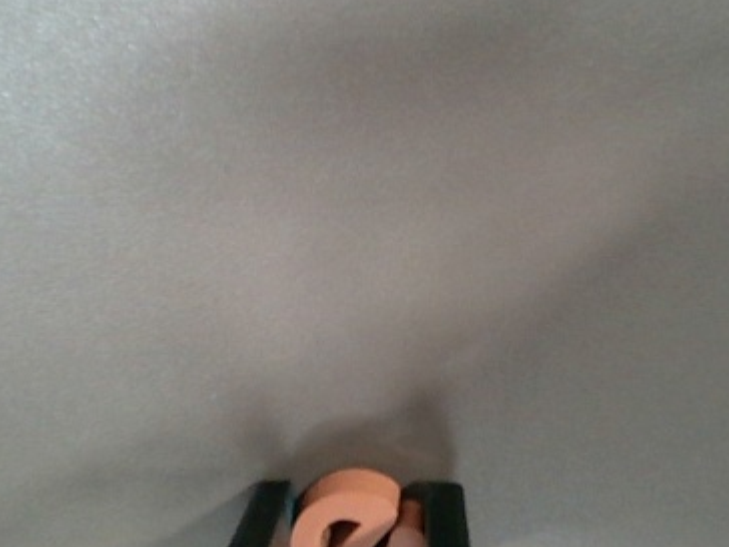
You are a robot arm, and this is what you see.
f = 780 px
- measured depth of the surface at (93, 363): 150 millimeters
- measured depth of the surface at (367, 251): 143 millimeters
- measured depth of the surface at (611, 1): 130 millimeters
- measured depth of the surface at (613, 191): 140 millimeters
